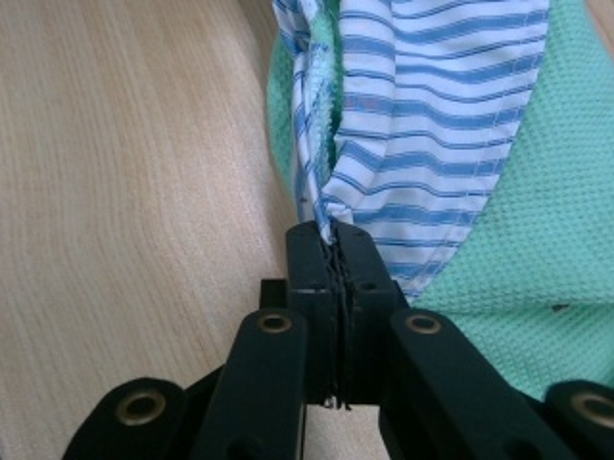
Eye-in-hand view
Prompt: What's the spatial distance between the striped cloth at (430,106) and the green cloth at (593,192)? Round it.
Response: Roughly 7 cm

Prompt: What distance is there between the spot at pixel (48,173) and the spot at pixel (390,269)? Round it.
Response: Roughly 10 cm

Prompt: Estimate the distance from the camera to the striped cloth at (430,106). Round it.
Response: Roughly 12 cm

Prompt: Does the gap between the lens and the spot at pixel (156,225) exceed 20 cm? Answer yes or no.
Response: No

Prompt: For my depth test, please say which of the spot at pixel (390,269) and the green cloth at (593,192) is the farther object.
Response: The green cloth at (593,192)

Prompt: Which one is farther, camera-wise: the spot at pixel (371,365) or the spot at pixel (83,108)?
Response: The spot at pixel (83,108)

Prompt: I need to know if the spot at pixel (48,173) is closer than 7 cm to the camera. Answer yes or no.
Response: No

